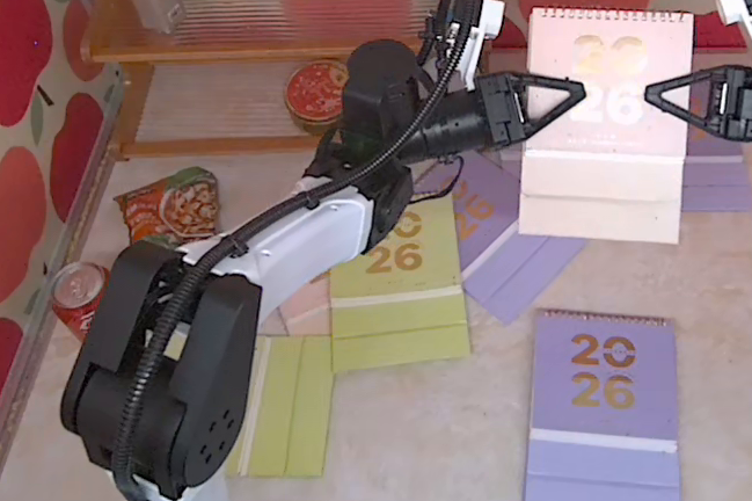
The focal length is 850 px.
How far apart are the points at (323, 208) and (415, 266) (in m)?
0.361
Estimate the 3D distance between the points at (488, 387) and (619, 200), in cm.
27.7
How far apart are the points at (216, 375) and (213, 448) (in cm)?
5.7
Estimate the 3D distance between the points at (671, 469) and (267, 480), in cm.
40.6
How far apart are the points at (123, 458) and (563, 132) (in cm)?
44.8
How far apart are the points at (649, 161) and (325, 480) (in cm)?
45.6
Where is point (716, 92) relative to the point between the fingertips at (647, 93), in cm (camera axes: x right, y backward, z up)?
5.8, 2.5, 0.0
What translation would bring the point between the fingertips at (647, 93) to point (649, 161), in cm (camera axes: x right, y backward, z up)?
0.2, 0.3, -6.4
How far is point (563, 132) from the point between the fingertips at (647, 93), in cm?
8.7
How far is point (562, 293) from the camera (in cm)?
99.6
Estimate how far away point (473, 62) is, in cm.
77.1
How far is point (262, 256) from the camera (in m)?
0.558
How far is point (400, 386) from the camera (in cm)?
91.9
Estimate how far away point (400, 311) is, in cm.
96.9
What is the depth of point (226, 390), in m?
0.505
